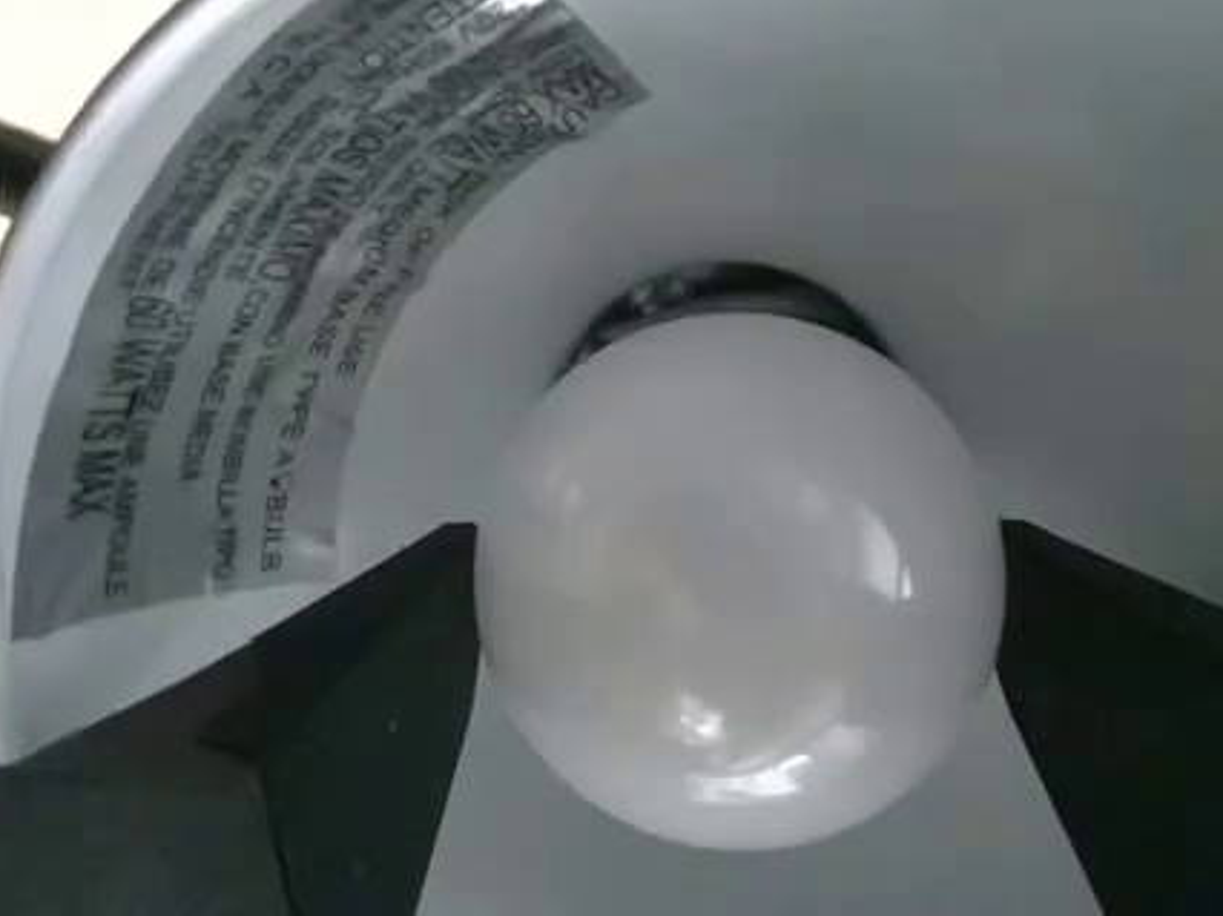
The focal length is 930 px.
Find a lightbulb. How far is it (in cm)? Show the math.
Pixel: (736, 587)
Edge pixels: (740, 311), (740, 848)
Size in pixels = 848 − 311 = 537 px
True size ≈ 5.4 cm
Depth = focal length × true size ÷ size in pixels = 930 × 5.4 ÷ 537 = 9.4 cm
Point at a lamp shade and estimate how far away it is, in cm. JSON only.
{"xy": [205, 346], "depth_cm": 8.8}
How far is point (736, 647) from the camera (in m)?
0.089
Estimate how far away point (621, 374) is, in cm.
9.6
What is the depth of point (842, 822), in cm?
9.2
